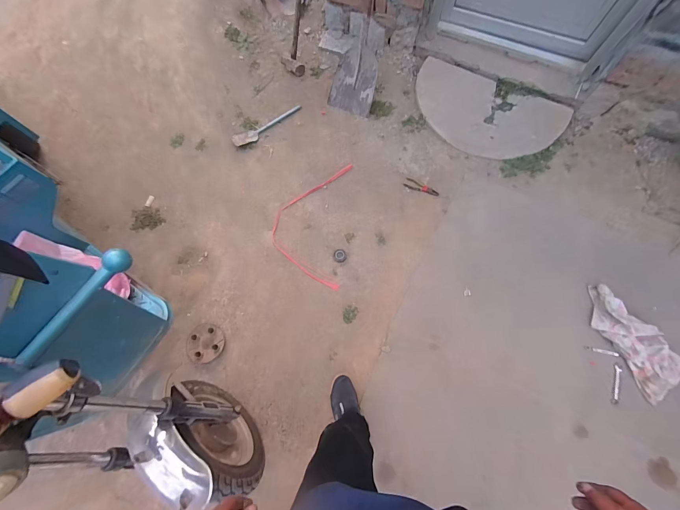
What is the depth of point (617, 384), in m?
1.152
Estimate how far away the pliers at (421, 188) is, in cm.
145.4
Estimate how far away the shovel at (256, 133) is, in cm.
155.5
